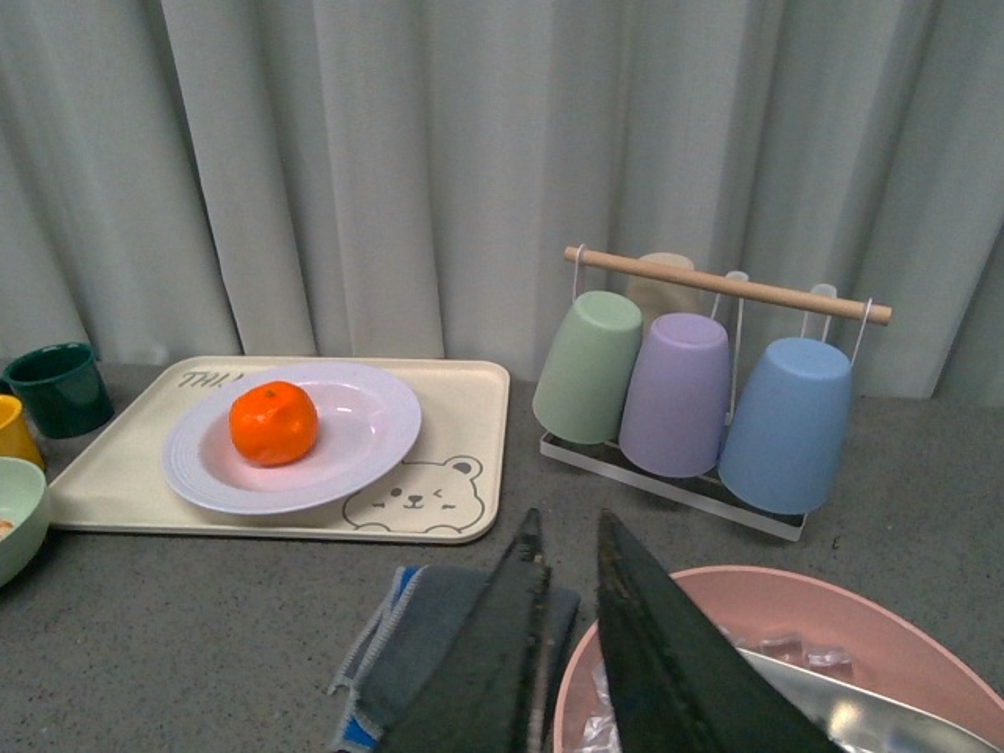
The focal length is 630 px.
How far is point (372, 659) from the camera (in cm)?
38.0
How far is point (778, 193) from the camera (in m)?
0.616
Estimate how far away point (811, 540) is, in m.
0.489
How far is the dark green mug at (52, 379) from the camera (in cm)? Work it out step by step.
Physical size ≈ 9.1 cm
Endpoints: (43, 349), (71, 435)
Apparent size = √((71 - 43)² + (435 - 349)²) = 90 px
Depth = focal length × physical size / apparent size = 630 × 9.1 / 90 = 63.7 cm
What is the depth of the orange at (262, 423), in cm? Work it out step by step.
Physical size ≈ 7.3 cm
Endpoints: (229, 423), (317, 423)
Apparent size = 317 - 229 = 88 px
Depth = focal length × physical size / apparent size = 630 × 7.3 / 88 = 52.3 cm
